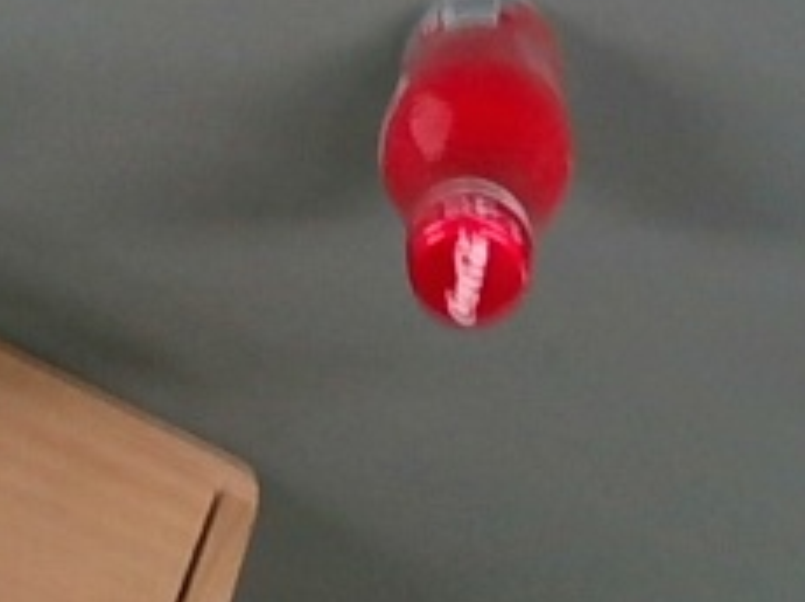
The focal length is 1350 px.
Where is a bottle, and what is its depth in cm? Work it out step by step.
Position in the image: (477, 138)
Edges: (383, 157), (572, 157)
Span in pixels = 572 - 383 = 189 px
Real span ~ 4.8 cm
Distance = focal length * real span / span in pixels = 1350 * 4.8 / 189 = 34.3 cm
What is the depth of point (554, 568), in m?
0.527
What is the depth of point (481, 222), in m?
0.291
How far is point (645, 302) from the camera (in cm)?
48.5
